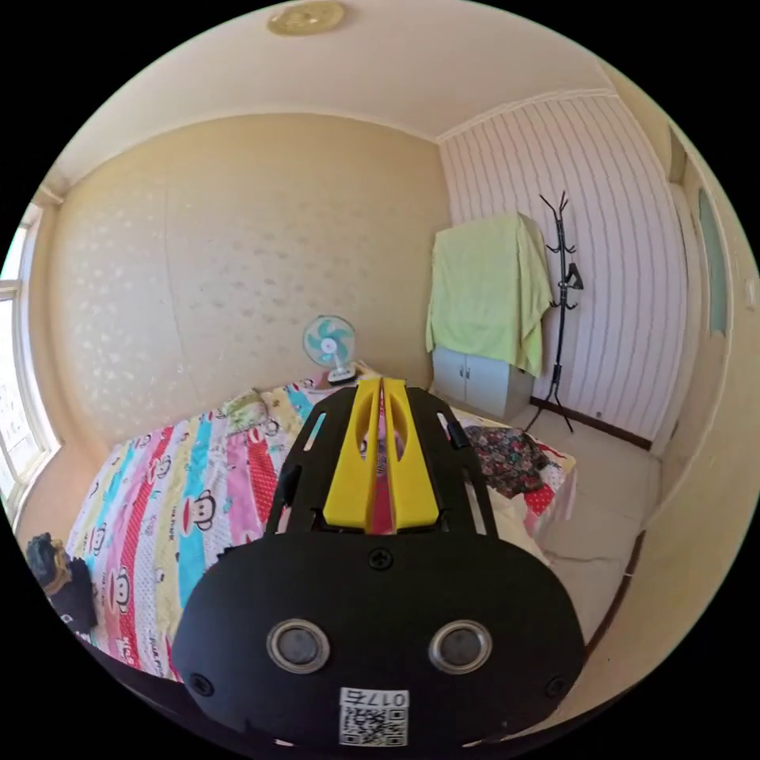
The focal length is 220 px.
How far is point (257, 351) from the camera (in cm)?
122.6
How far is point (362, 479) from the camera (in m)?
0.070
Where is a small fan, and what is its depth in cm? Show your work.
Pixel: (328, 345)
Edges: (303, 348), (354, 348)
Span in pixels = 354 − 303 = 51 px
Actual span ≈ 29.8 cm
Distance from the camera = focal length × actual span ÷ span in pixels = 220 × 29.8 ÷ 51 = 128.5 cm
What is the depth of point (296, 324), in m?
1.315
